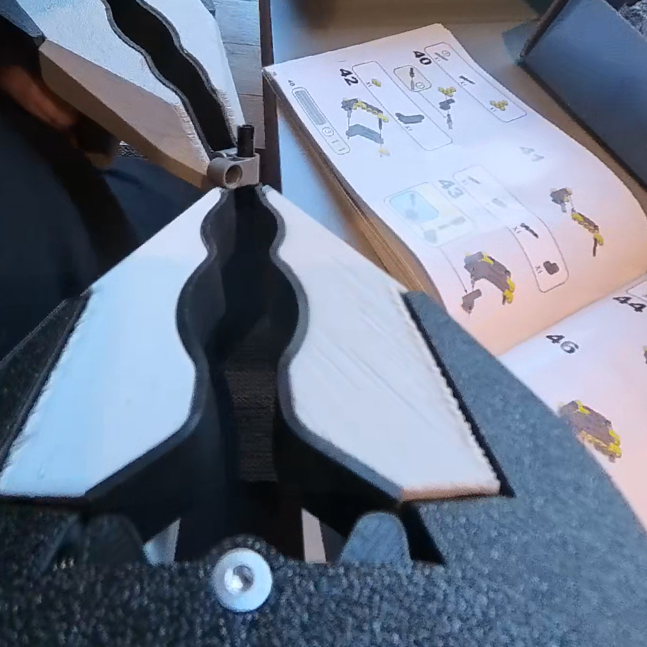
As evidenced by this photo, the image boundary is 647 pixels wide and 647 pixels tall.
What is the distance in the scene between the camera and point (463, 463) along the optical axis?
0.244 ft

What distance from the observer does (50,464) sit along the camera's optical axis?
6.5 centimetres

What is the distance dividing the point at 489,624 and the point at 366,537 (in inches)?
0.54

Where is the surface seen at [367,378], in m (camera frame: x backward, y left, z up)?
(-0.084, -0.006, -0.008)

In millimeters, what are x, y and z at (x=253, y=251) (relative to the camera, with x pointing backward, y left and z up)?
(-187, 27, 27)

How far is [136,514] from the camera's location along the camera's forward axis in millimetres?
68

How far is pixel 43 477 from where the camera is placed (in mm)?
64

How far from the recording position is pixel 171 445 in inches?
2.74

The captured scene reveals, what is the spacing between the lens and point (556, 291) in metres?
0.251

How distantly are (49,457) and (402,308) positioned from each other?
0.206ft

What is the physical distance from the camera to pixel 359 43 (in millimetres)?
293

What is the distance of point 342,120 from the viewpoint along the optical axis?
0.260m

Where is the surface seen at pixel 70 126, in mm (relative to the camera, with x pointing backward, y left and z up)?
(-161, 89, 69)

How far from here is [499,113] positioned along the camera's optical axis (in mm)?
286
